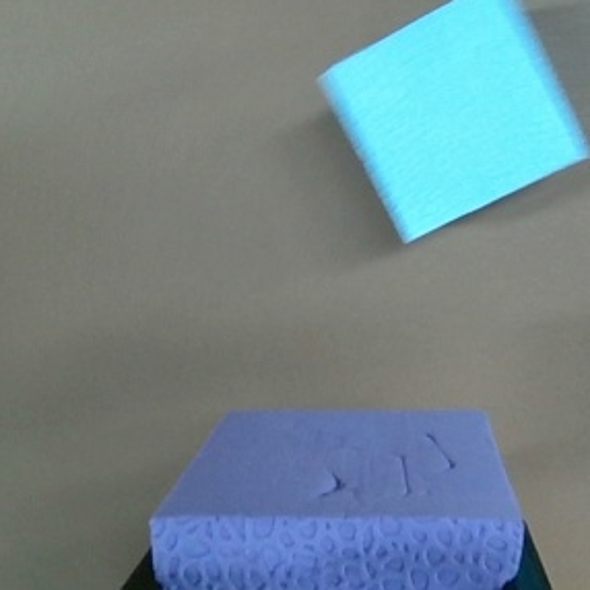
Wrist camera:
Which side of the light blue cube near (454, 112), right or left from the camera's view, is nearer to the purple block near (339, 549) for a hand to reach in?

left

If this photo were printed on clear film and viewed from the back, would the light blue cube near (454, 112) be on the left or right of the purple block near (339, 549)?

left

Suppose the light blue cube near (454, 112) and the purple block near (339, 549) were aligned directly in front of the lens, one behind the other. Which would be hidden, the purple block near (339, 549) or the light blue cube near (454, 112)?

the light blue cube

If an ultrasonic sensor beside the lens pinged both, which echo would return last: the light blue cube near (454, 112) or the purple block near (339, 549)?

the light blue cube

